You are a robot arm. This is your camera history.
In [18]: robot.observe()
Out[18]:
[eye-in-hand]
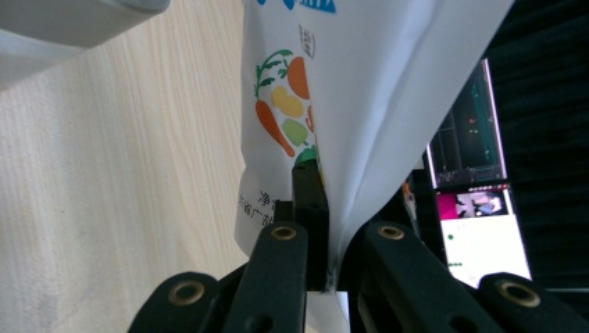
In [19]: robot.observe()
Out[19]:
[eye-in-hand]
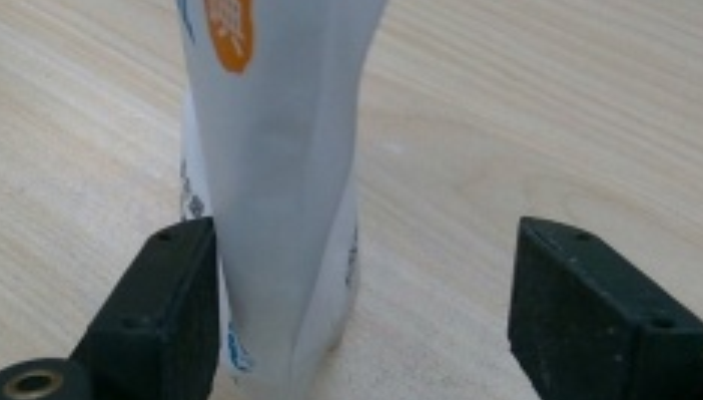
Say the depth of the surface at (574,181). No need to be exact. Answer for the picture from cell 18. Approximately 5 ft.
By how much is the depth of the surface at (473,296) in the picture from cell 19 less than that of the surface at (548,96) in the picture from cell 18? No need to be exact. 4 ft.
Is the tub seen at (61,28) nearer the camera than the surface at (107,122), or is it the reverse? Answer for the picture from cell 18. The tub seen at (61,28).
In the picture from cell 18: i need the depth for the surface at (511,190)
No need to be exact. Approximately 5 ft.
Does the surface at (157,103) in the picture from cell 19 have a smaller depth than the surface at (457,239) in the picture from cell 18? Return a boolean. True
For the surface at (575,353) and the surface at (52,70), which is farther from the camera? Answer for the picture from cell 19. The surface at (52,70).
